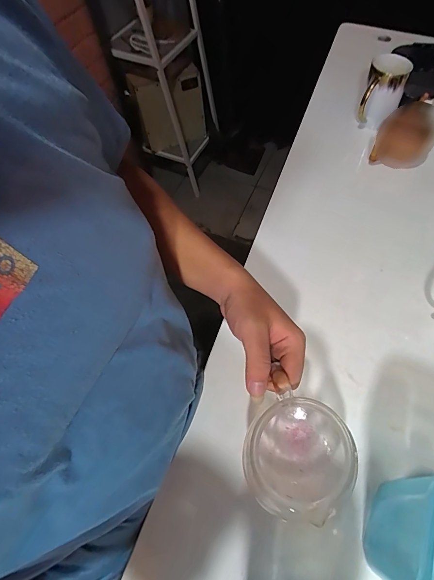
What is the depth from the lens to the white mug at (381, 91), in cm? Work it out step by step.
Opposite edges: (396, 54), (367, 128)
Physical size across the line of sight ≈ 15.1 cm
Size in pixels = √((396 - 367)² + (128 - 54)²) = 79 px
Focal length ≈ 330 px
Distance from the camera = focal length · physical size / size in pixels = 330 · 15.1 / 79 = 63.1 cm
